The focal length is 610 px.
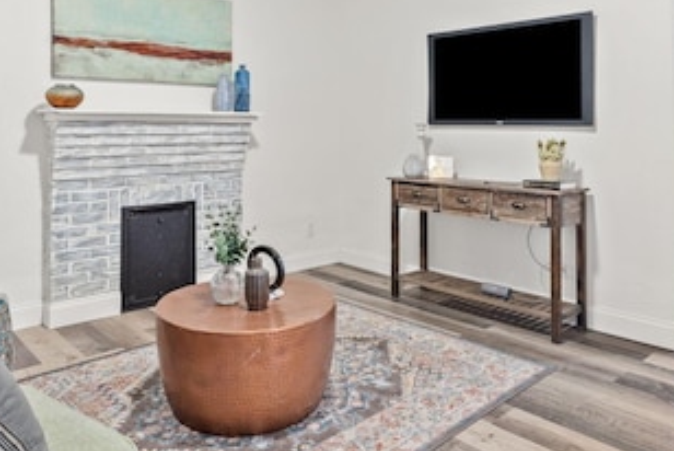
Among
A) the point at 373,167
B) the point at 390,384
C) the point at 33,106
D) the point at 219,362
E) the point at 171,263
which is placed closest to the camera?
the point at 219,362

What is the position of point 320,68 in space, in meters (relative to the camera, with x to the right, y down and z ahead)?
(-0.15, -1.34, 5.04)

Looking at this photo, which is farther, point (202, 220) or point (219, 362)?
point (202, 220)

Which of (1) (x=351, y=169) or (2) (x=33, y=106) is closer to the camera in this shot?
(2) (x=33, y=106)

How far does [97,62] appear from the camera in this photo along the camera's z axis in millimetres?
3677

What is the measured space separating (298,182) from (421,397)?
2551mm

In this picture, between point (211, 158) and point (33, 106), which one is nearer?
point (33, 106)

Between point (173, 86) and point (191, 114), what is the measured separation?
0.28 meters

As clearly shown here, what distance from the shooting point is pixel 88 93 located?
3.70m

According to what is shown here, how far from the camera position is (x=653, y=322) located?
11.4 ft

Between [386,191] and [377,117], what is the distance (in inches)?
24.1

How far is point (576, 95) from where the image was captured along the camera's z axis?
3.63 m

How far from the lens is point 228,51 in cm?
435

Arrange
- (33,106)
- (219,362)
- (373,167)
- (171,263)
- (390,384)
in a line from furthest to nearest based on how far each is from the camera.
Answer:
1. (373,167)
2. (171,263)
3. (33,106)
4. (390,384)
5. (219,362)

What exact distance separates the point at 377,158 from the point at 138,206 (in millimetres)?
1957

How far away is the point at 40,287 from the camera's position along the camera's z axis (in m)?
3.69

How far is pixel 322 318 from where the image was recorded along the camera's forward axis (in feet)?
8.13

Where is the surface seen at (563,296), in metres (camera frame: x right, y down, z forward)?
(1.39, 0.41, 3.93)

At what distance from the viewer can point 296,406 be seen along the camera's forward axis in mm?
2451

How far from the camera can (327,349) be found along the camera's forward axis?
2550mm

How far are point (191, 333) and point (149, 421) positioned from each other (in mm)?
479

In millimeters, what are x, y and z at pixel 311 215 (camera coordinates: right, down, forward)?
(-220, -109, 5119)

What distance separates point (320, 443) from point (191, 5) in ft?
9.93
